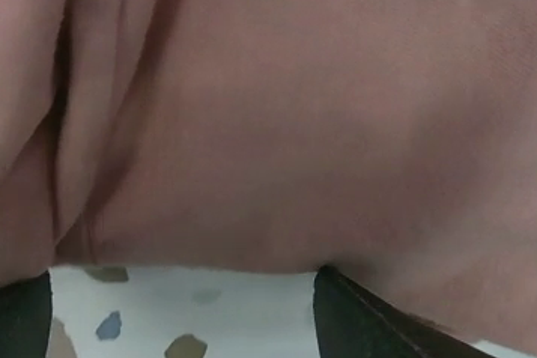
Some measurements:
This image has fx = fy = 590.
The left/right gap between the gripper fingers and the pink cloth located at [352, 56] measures 3.7 cm right.
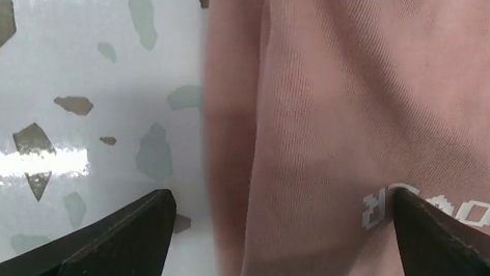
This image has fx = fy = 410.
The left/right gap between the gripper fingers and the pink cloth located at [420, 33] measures 3.9 cm right.
